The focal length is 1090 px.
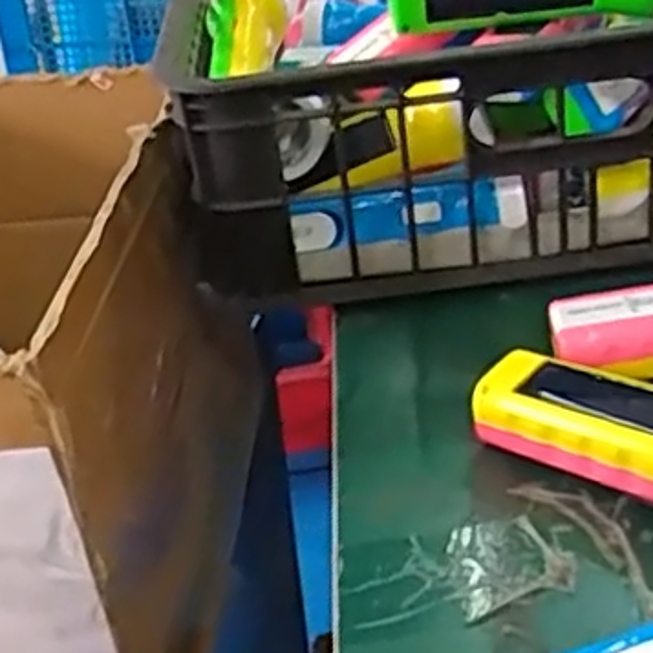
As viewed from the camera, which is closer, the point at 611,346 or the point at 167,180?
the point at 611,346

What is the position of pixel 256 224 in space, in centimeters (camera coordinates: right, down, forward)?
(-3.6, -5.4, 57.0)

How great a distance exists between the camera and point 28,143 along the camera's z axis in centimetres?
75.1

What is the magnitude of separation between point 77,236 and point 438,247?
12.19 inches

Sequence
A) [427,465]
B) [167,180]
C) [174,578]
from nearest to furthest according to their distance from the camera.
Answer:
[427,465] → [174,578] → [167,180]

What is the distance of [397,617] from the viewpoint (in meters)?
0.409

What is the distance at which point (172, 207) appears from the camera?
0.642 meters

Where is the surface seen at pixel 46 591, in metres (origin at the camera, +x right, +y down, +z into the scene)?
(-0.117, 0.110, 0.475)

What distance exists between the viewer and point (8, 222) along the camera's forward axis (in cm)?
78.6

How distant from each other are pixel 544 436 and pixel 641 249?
18.4 centimetres

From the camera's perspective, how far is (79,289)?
489 millimetres

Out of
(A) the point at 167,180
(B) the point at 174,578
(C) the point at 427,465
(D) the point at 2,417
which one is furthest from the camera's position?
(A) the point at 167,180

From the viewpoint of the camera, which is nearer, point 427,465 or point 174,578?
point 427,465

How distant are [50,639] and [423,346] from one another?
0.222 m

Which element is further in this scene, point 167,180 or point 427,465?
point 167,180

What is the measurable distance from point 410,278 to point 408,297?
1.0 centimetres

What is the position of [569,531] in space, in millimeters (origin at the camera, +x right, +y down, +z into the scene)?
(95, 79, 432)

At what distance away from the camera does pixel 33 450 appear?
437 millimetres

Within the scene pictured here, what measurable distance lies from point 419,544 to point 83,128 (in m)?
0.425

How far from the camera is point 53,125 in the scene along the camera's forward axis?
0.742 metres

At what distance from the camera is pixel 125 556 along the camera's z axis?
0.496 metres

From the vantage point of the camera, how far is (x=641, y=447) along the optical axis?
0.419 meters

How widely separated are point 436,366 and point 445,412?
0.038 meters
